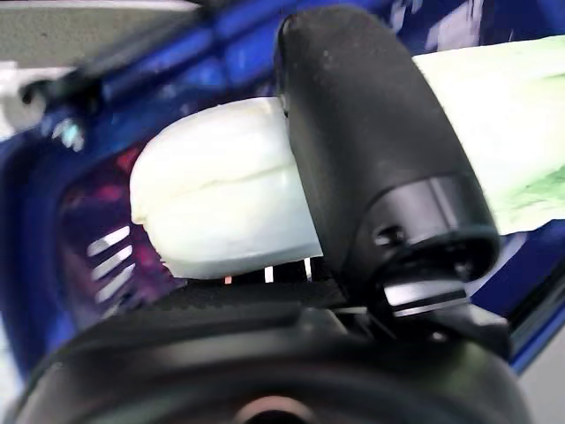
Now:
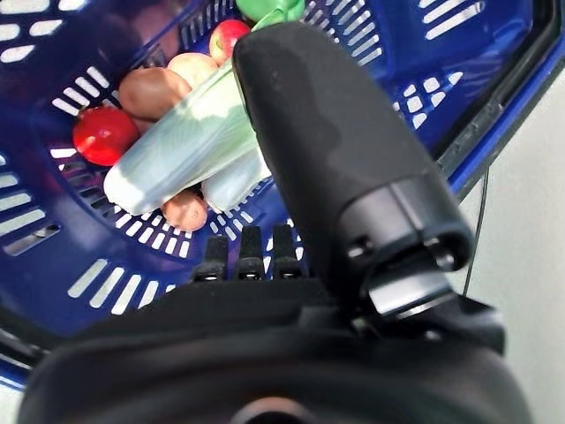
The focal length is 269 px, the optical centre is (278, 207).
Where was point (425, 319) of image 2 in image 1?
on the gripper
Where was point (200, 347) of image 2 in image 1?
on the gripper
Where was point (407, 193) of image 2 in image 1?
moved
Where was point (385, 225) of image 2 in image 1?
moved
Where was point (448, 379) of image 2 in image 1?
on the gripper
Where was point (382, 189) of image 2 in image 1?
moved
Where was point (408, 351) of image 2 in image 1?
on the gripper
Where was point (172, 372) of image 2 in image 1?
on the gripper
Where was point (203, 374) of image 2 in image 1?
on the gripper
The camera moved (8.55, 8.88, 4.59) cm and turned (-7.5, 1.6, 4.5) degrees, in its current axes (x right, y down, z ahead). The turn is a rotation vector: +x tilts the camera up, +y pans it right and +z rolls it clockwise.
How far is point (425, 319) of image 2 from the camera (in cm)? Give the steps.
In image 1: it moves with the camera, so can't triangulate
Depth by eye ≈ 5.6 cm
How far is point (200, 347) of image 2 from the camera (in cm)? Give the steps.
In image 1: it moves with the camera, so can't triangulate
Depth by eye ≈ 5.1 cm
